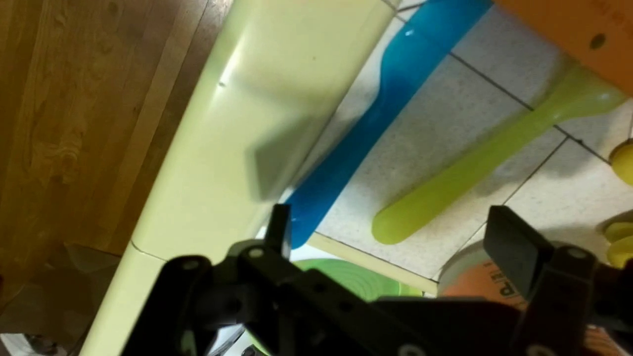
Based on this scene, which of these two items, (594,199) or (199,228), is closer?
(199,228)

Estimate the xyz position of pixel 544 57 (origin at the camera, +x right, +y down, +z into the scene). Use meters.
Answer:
(0.098, -0.053, 0.158)

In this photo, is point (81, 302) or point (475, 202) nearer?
point (475, 202)

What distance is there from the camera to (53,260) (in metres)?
1.221

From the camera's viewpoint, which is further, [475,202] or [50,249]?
[50,249]

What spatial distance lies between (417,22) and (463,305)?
0.106m

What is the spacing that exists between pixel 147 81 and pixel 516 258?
1.089 meters

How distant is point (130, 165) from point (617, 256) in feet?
4.019

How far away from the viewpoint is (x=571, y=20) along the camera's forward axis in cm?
13.3

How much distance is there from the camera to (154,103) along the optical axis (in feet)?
3.463

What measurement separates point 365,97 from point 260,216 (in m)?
0.076

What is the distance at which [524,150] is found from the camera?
0.182 meters

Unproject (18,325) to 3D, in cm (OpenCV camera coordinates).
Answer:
(-83.3, 40.4, 100.7)

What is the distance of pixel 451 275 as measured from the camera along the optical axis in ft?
0.684

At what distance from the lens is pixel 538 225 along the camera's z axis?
0.208 metres

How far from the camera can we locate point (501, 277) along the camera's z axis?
18.3cm

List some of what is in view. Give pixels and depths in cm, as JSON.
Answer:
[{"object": "yellow-green utensil", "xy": [460, 175], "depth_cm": 18.3}, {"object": "green dish", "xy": [350, 272], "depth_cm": 37.6}, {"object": "orange bag", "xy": [569, 29], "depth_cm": 13.5}, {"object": "orange-labelled round container", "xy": [487, 282], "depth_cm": 18.5}, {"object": "blue butter knife", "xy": [366, 133], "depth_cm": 16.5}]

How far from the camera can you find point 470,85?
162mm
